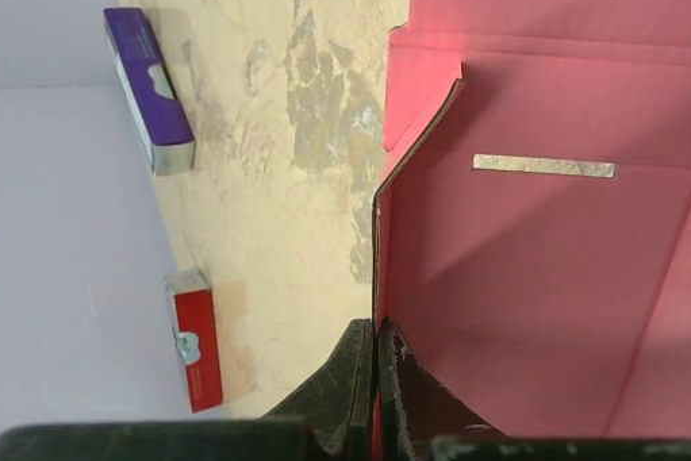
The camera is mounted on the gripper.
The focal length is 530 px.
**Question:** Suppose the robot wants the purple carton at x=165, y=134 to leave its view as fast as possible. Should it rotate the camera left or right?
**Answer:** right

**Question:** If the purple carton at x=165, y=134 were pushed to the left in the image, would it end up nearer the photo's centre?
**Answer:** no

